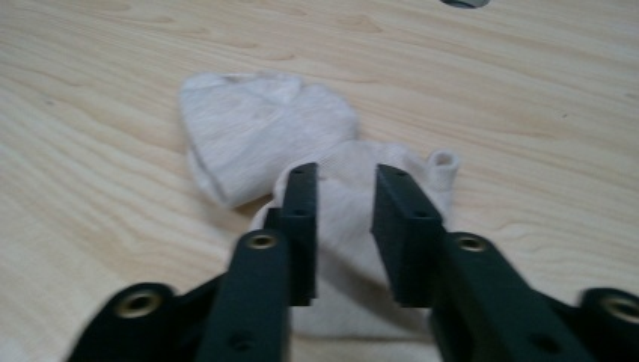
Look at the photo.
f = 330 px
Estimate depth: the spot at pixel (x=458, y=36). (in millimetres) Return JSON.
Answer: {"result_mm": 255}
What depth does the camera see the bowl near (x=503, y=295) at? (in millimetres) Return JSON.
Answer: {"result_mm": null}
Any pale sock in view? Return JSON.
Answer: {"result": true}
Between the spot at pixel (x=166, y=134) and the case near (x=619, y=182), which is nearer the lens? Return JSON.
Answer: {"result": null}
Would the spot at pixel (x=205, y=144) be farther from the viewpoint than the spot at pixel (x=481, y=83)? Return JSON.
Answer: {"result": false}
